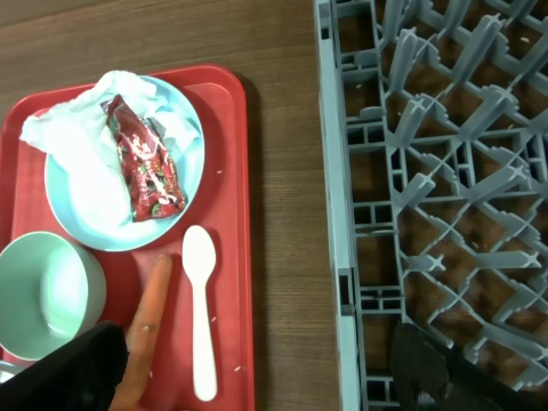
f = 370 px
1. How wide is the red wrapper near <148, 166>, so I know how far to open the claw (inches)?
1.9 in
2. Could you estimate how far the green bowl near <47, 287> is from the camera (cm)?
39.8 cm
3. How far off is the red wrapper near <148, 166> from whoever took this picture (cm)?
37.0 cm
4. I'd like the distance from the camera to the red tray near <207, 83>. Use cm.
39.0 cm
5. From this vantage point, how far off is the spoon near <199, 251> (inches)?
13.9 in
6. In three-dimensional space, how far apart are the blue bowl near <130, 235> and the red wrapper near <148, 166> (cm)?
7.4 cm
